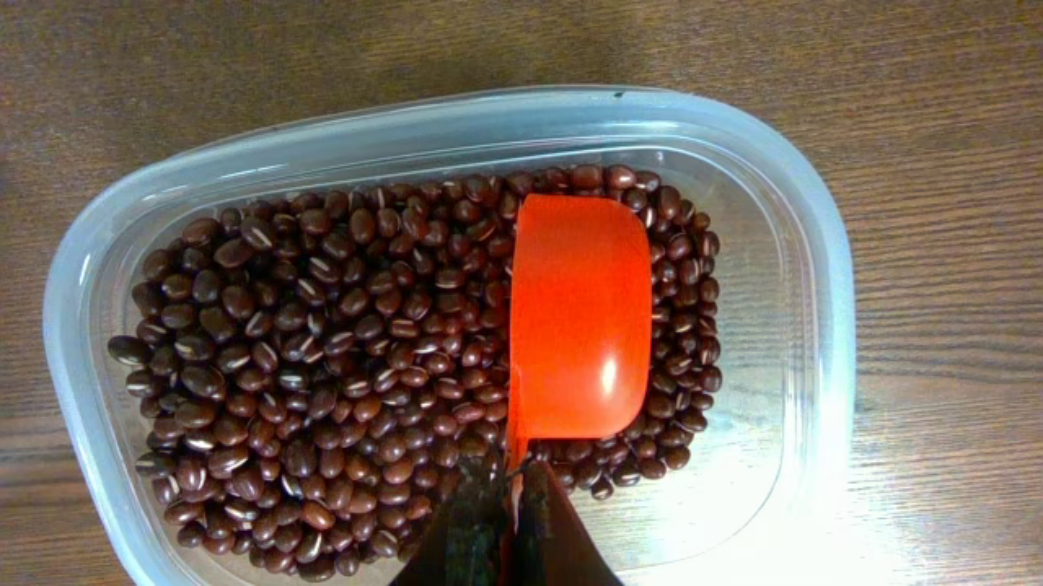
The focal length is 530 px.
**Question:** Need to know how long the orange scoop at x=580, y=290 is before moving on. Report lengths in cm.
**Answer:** 5.4 cm

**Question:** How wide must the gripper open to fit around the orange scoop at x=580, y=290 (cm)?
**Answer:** 3.0 cm

